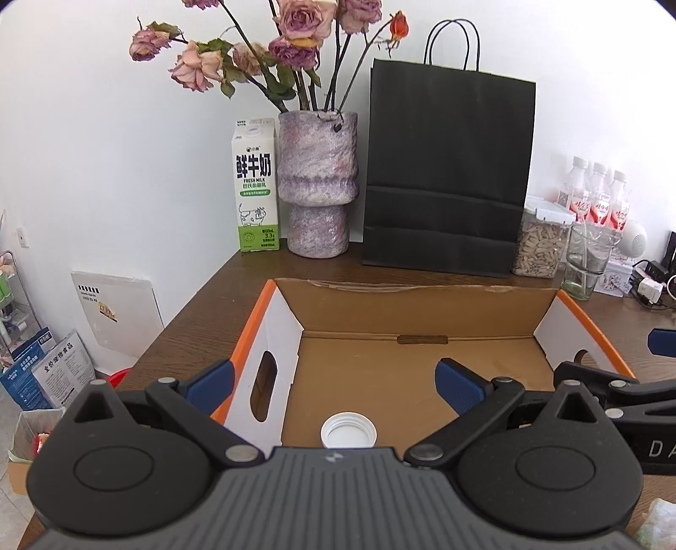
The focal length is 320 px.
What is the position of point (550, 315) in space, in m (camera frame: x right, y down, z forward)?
(0.255, 0.038, 0.310)

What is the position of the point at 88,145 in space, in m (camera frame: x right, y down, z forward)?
(-0.670, -0.372, 0.598)

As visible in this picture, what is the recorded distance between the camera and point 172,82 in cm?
51.0

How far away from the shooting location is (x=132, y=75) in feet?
1.648

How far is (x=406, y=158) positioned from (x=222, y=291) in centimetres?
33.2

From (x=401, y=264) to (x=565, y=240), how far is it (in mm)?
301

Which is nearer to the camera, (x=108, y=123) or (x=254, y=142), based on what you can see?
(x=254, y=142)

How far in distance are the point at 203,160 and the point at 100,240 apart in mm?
458

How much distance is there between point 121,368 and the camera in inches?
40.00

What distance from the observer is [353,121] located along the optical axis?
44.0cm

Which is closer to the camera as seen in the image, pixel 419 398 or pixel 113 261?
pixel 419 398

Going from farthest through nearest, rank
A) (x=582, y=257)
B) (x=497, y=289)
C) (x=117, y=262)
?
(x=117, y=262)
(x=582, y=257)
(x=497, y=289)

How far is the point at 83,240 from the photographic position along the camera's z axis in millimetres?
748

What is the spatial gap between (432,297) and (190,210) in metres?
0.570

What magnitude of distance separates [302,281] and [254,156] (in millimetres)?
281

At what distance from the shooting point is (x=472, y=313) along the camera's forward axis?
326mm

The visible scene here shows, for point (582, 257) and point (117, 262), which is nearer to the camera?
point (582, 257)

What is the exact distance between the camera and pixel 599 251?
396 millimetres

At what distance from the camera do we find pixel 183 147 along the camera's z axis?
1.902ft

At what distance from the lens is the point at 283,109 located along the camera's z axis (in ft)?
1.404

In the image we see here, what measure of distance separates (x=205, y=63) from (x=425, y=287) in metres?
0.384

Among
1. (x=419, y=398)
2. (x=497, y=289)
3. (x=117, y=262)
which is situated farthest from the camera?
(x=117, y=262)

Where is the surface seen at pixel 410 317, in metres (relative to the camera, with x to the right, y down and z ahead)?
(0.080, 0.036, 0.332)
